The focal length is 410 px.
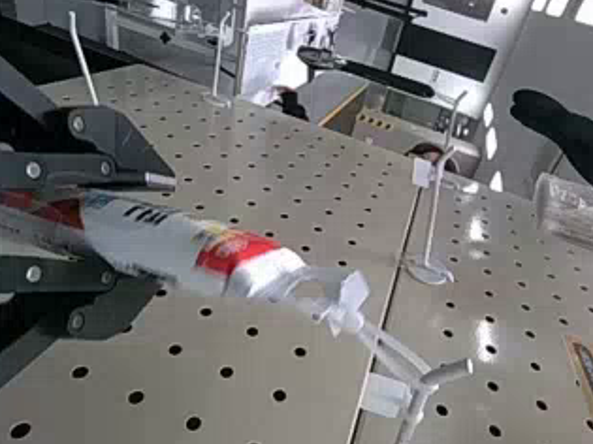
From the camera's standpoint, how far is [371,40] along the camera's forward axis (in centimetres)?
256.2

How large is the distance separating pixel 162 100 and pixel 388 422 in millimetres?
409

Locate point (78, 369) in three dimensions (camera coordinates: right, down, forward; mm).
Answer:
(-100, 68, 199)

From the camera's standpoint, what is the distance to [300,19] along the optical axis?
1.44 meters

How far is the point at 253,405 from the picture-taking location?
0.20 m

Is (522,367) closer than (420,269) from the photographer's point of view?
Yes

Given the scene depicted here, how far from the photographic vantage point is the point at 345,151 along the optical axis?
1.513 ft

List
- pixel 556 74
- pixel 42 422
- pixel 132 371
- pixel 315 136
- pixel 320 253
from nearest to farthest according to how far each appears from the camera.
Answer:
pixel 42 422 < pixel 132 371 < pixel 320 253 < pixel 315 136 < pixel 556 74

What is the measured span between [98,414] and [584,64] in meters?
2.72

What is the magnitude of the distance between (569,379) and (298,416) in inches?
6.96

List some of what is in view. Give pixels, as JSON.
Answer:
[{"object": "white hook", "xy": [447, 371]}, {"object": "thin clear tie", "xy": [345, 311]}]

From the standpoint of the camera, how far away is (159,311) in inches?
9.13

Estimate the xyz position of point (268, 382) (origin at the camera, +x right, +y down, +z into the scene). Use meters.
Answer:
(-0.014, 0.081, 0.207)

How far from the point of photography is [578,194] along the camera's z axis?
0.752ft

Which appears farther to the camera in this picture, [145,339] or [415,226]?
[415,226]

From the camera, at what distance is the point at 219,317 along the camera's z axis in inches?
9.31

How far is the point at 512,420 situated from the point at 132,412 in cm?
19.1

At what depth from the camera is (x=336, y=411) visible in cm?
20.0
